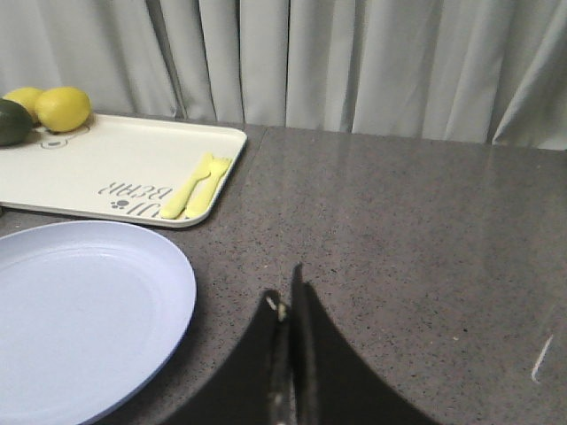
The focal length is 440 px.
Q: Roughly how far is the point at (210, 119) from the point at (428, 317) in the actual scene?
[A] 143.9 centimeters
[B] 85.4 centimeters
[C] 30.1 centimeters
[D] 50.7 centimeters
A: D
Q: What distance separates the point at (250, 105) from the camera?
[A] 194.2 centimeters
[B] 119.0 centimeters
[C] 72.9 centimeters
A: C
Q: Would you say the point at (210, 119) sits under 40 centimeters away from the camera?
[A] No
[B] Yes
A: A
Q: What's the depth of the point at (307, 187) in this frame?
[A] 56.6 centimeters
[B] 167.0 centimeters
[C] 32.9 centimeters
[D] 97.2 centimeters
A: A
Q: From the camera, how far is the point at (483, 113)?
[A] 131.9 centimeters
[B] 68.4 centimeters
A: B
